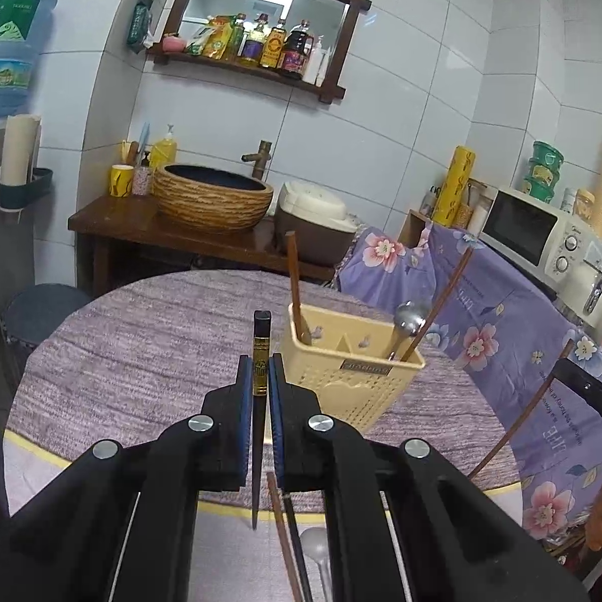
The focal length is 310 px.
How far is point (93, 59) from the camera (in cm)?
57.8
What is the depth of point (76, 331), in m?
0.382
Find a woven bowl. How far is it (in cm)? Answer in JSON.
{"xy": [202, 197], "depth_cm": 78.2}
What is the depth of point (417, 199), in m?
1.282
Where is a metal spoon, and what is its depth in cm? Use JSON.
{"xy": [314, 537], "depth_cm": 22.5}
